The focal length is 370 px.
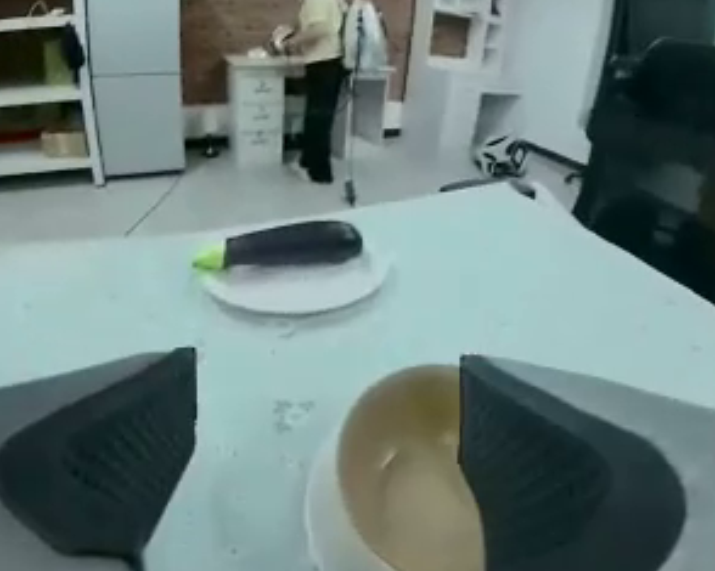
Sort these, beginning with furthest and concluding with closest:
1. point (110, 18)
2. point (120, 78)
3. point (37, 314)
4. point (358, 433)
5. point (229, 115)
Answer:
point (229, 115)
point (120, 78)
point (110, 18)
point (37, 314)
point (358, 433)

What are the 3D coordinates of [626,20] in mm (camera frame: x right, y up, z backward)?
(2537, 2175, -2351)

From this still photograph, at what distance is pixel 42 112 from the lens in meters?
1.740

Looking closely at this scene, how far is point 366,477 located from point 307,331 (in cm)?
12.9

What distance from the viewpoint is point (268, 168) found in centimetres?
238.6

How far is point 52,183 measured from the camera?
178.5cm

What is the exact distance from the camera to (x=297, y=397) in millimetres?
247

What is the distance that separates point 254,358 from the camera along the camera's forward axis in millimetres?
266

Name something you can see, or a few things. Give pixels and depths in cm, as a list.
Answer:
- tabletop [519,297]: 35.4 cm

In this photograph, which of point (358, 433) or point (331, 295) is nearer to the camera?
point (358, 433)

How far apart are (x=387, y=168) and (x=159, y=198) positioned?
161.8 cm

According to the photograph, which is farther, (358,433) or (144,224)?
(144,224)

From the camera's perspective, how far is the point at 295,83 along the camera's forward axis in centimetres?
251.8

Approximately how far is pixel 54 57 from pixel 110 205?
0.974 m

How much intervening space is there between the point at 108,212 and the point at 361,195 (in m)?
1.492

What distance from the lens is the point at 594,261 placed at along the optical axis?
0.417 metres

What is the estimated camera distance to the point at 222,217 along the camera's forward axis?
1.848 meters

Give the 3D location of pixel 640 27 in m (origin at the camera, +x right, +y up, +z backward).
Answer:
(2.601, 2.044, -2.277)
